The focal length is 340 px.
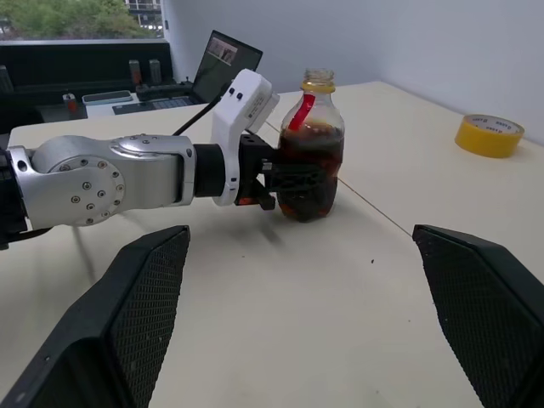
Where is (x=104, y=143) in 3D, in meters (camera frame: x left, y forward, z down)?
(0.117, 0.241, -0.045)

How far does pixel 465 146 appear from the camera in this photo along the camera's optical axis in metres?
0.515

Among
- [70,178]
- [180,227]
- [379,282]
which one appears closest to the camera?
[180,227]

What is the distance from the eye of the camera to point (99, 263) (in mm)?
287

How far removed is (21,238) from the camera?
0.761 ft

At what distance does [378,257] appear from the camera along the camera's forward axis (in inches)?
12.37

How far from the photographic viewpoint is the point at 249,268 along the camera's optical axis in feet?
0.967

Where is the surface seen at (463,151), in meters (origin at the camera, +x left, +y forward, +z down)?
(-0.304, 0.511, -0.083)

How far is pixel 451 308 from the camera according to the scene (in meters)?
0.083

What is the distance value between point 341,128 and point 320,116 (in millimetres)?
27

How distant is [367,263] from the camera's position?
1.011 ft

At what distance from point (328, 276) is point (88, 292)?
0.814 feet

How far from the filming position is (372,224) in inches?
13.94

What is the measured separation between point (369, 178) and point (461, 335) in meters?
0.371

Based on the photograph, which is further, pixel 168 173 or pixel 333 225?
pixel 333 225

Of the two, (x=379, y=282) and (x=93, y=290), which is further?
(x=379, y=282)

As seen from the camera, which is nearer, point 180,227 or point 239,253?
point 180,227

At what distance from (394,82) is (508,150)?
1.109ft

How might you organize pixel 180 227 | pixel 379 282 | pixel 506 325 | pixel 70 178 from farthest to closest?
pixel 379 282 → pixel 70 178 → pixel 180 227 → pixel 506 325

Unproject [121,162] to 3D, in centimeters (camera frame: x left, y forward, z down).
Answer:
(10.3, 23.6, -3.0)

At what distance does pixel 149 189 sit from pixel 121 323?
0.696ft

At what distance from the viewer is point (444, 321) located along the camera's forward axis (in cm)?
8.6

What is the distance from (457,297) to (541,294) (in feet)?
0.063
